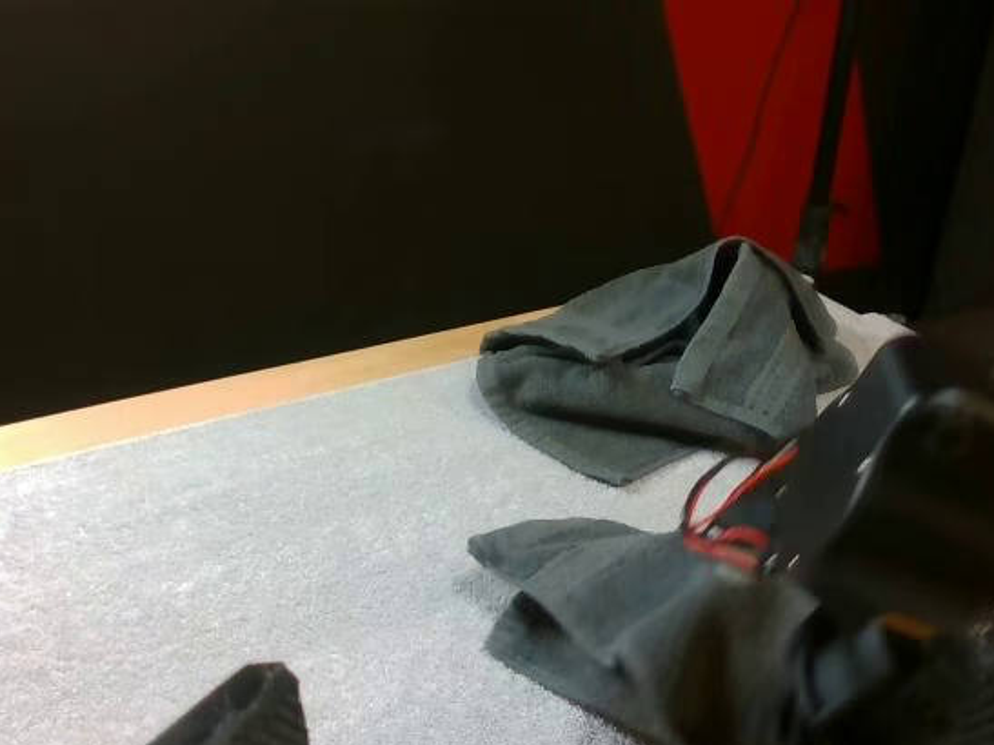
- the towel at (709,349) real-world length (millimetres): 234
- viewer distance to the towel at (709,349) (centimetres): 69
